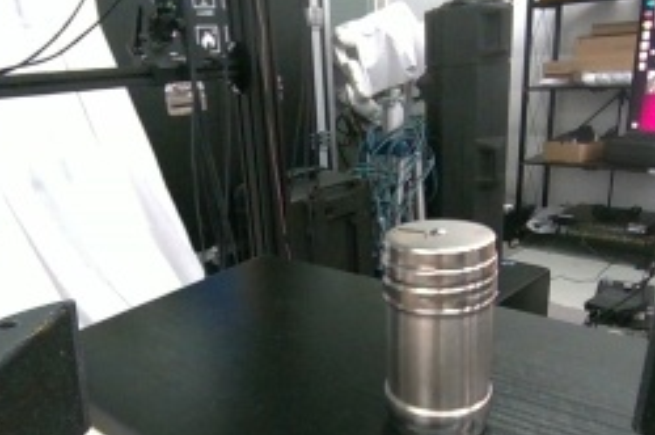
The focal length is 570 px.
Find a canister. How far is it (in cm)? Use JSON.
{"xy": [438, 331], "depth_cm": 20.1}
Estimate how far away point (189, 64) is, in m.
1.220
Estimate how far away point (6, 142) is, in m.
1.646
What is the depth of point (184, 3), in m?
1.159
